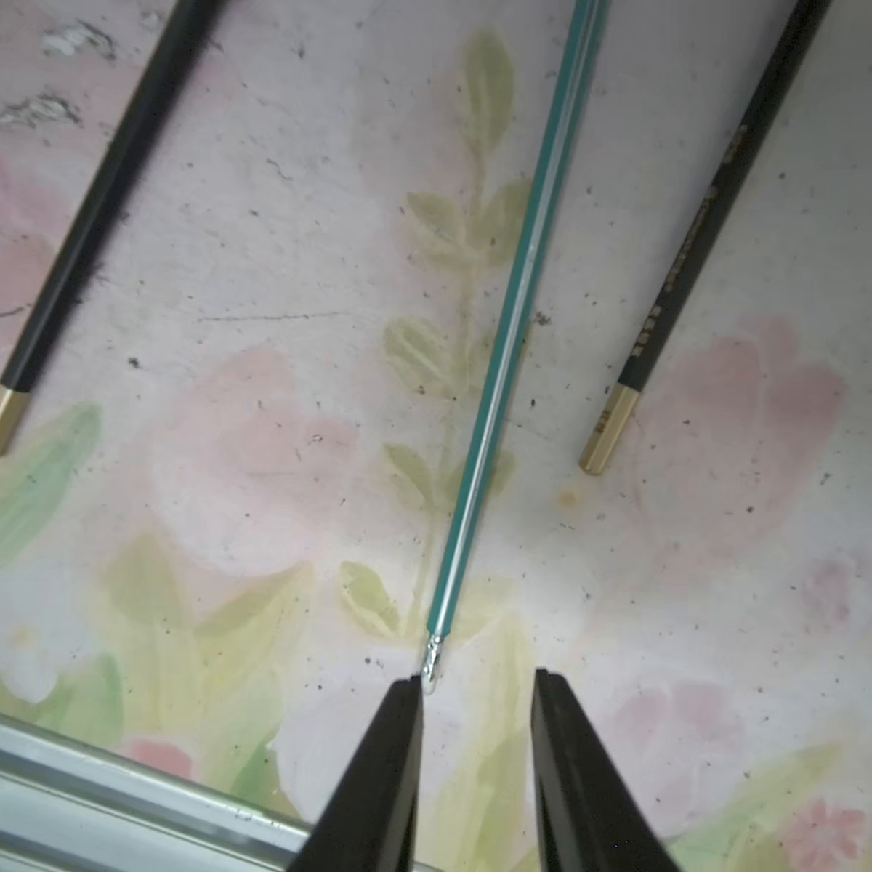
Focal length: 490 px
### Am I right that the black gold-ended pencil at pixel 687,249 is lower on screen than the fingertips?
No.

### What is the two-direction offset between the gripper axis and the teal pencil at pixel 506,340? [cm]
Right: 0.8 cm, up: 4.8 cm.

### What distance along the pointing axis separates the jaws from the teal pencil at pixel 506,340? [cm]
6.7 cm.

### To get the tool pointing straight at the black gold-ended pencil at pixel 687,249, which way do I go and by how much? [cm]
Right: 5.4 cm, up: 7.0 cm.

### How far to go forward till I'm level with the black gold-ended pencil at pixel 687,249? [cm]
7.0 cm.

